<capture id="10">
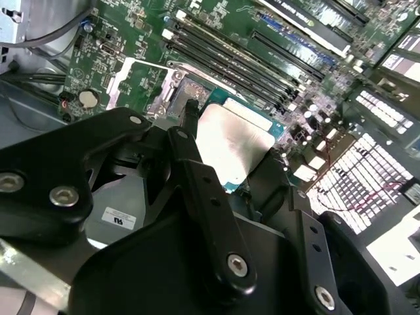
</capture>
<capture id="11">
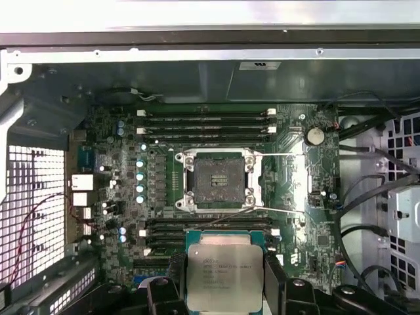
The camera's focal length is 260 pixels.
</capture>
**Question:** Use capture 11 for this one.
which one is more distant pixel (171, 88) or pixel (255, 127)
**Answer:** Pixel (255, 127)

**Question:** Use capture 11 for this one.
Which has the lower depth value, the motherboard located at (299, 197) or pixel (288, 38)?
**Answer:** Pixel (288, 38)

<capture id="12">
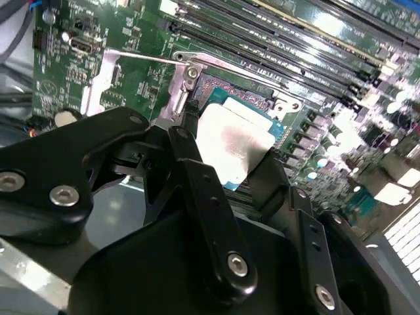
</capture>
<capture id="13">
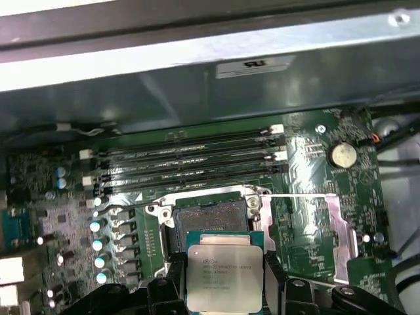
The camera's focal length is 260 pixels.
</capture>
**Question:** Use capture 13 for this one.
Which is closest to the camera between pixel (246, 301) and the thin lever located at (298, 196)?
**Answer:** Pixel (246, 301)

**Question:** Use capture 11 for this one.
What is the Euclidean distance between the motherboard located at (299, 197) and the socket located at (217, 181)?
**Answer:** 3.9in

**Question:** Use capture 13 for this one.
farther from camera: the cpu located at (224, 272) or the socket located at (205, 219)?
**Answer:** The socket

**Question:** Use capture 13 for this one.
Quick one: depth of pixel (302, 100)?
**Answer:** 7.2in

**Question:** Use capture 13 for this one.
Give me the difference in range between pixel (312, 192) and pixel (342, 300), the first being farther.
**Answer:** 4.4in

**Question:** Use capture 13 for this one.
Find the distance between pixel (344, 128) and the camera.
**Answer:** 8.4in

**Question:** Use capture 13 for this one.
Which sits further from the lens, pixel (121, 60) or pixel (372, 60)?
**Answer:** Pixel (372, 60)

